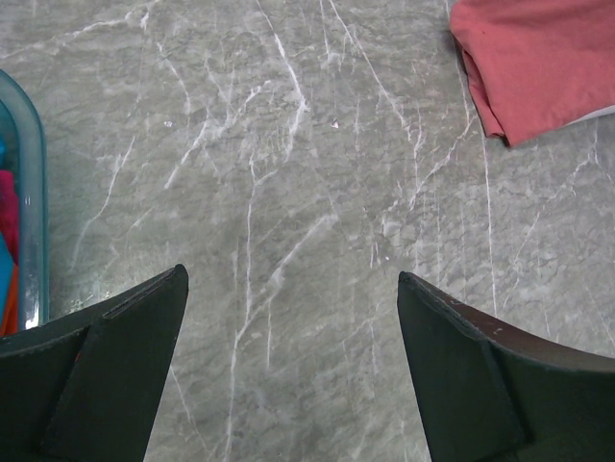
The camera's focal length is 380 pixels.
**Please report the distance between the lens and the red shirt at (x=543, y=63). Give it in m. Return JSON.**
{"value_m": 0.489}

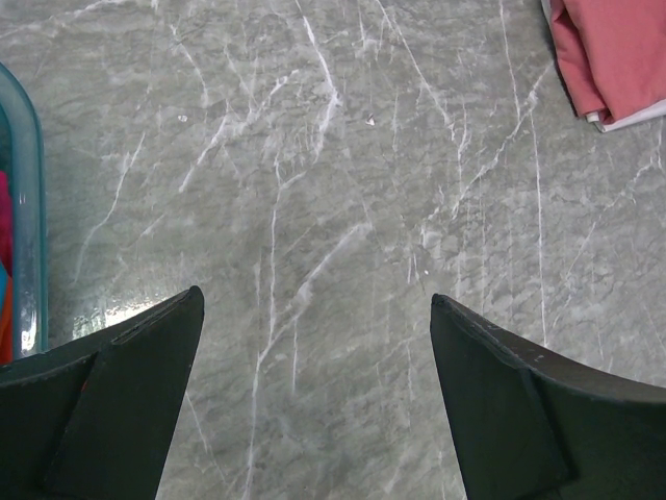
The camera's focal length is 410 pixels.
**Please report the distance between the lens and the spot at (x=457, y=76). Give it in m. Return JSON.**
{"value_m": 0.461}

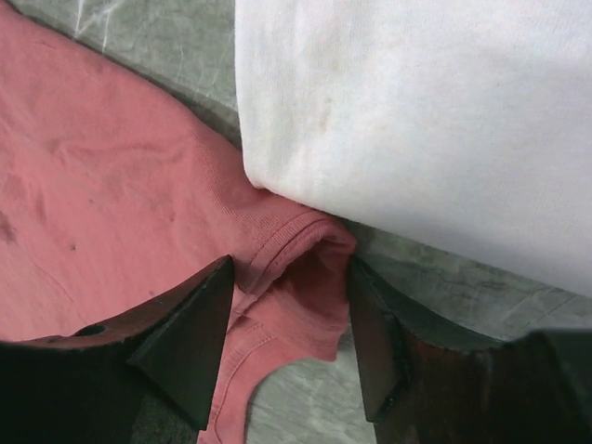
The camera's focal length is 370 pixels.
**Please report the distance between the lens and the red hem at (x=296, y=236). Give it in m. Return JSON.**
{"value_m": 0.127}

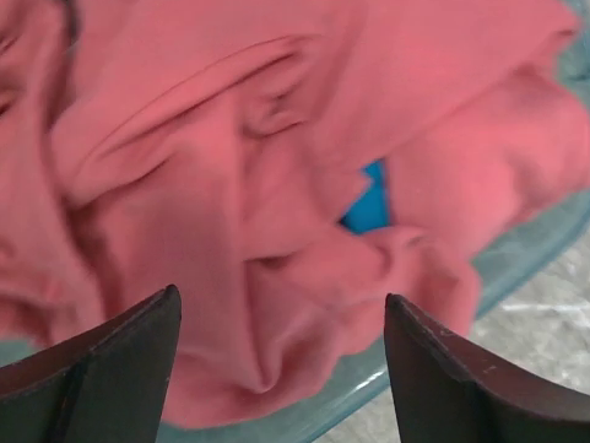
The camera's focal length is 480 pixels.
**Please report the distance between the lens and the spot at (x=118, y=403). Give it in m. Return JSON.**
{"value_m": 0.100}

